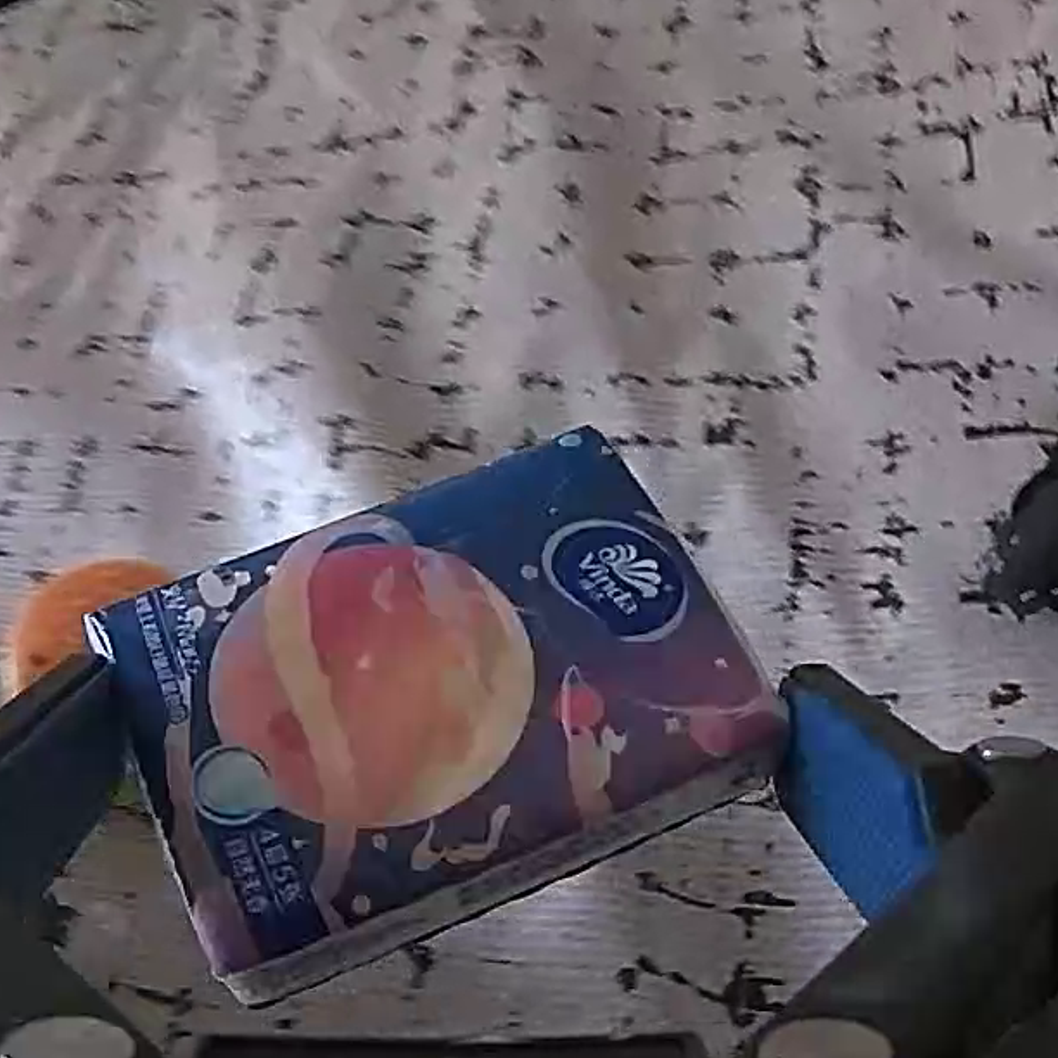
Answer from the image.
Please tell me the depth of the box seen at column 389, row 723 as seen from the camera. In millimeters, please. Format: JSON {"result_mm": 121}
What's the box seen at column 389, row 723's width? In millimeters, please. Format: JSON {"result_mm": 60}
